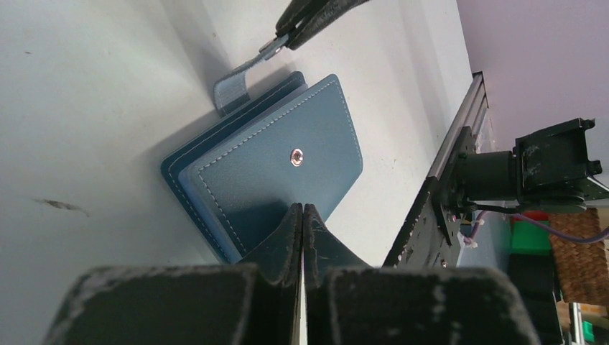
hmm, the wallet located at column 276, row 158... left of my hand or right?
left
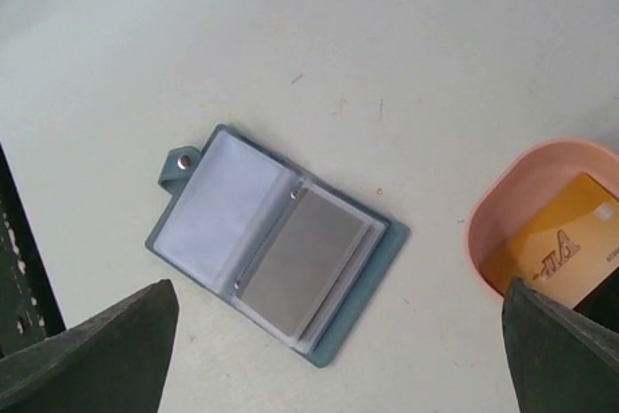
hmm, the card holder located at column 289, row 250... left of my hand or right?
left
